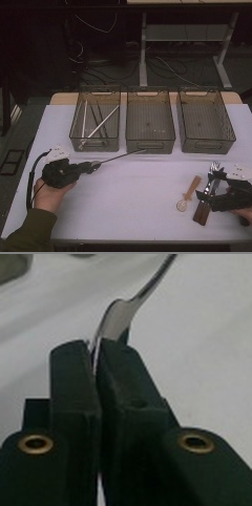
Q1. In terms of depth, which comes first from the camera: point <180, 381> or point <106, 462>?
A1. Point <106, 462>.

Q2. what is distance of point <86, 387> to the camera
A rough figure will do.
A2. Around 0.09 m.

Q3. Looking at this photo, what's the depth of point <120, 356>? A rough figure will do.
A3. Around 0.10 m.

